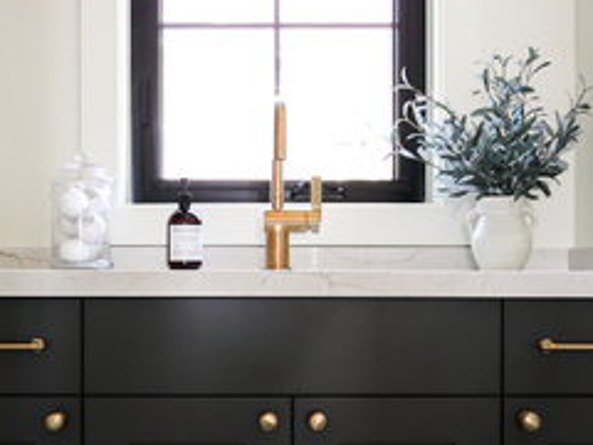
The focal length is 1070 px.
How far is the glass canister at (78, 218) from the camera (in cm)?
199.4
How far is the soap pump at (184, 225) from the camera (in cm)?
191.5
